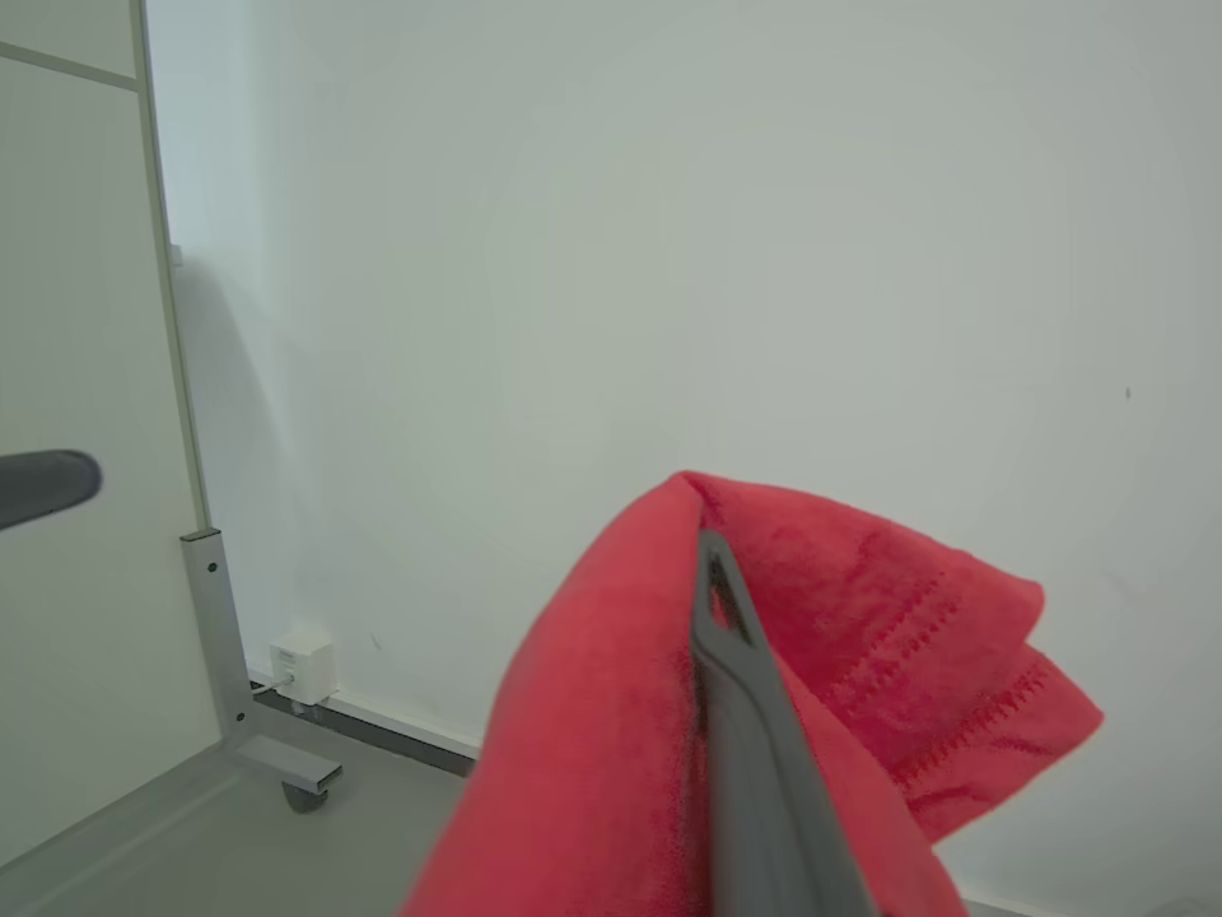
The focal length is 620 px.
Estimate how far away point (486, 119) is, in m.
0.638
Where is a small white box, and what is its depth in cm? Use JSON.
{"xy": [299, 653], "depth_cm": 91.8}
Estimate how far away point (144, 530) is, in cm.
72.4
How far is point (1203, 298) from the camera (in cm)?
45.1
